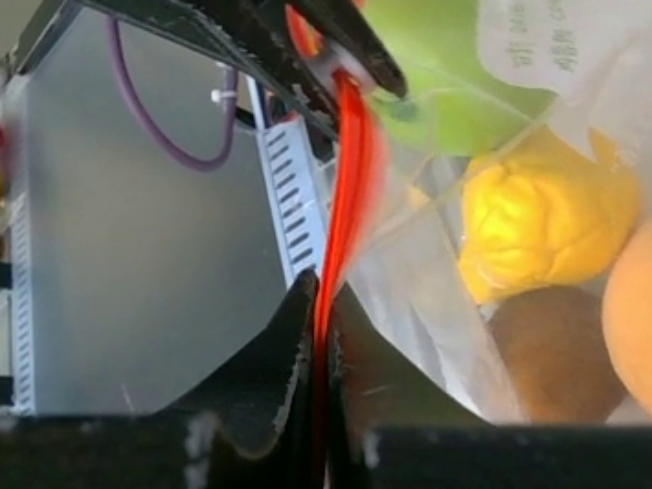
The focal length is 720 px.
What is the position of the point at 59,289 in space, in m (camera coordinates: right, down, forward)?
(-0.237, 0.040, 0.637)

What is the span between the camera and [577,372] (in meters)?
0.286

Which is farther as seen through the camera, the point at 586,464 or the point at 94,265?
the point at 94,265

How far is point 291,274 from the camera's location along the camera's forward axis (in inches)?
16.98

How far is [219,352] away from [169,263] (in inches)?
3.60

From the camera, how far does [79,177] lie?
0.642 m

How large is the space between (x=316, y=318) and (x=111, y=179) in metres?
0.521

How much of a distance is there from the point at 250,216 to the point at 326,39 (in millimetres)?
337

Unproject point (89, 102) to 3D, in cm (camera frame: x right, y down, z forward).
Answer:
(-21.6, -13.0, 65.1)

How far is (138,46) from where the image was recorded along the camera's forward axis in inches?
24.78

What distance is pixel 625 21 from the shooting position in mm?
319

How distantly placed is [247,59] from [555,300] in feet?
0.615

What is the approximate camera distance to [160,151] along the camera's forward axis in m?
0.569

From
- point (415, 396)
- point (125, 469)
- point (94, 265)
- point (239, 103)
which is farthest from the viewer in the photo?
point (94, 265)

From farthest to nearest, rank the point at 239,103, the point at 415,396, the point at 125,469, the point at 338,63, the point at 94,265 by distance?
the point at 94,265 → the point at 239,103 → the point at 338,63 → the point at 415,396 → the point at 125,469

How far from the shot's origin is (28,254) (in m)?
0.684

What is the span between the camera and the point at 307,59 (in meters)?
0.158

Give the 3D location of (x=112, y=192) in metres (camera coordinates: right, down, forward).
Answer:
(-0.180, -0.044, 0.605)

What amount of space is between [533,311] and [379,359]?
0.206 meters

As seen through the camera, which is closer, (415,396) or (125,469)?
(125,469)

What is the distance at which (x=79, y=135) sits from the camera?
25.70 inches

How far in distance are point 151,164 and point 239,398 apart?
0.504m
